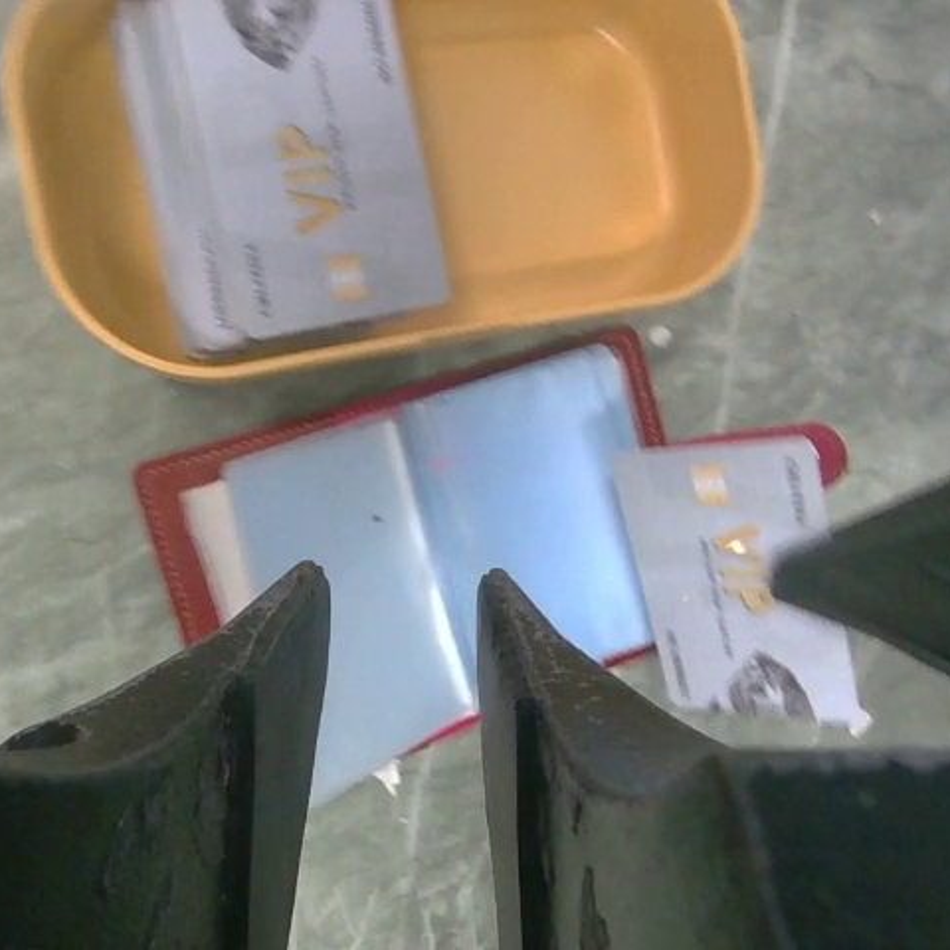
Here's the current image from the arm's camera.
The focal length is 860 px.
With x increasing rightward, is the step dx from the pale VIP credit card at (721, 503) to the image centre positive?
No.

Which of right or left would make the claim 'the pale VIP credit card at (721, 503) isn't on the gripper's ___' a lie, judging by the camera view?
Right.

